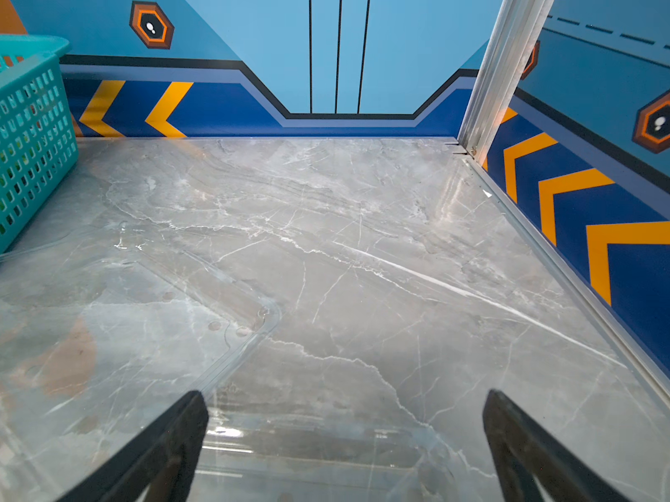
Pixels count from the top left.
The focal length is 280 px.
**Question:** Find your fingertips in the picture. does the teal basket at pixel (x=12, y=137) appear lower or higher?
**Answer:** higher

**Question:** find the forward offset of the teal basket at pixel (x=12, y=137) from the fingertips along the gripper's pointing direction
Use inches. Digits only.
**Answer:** 6.7

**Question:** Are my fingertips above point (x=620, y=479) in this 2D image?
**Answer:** yes

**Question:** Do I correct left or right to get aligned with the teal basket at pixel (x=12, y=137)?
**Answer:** left

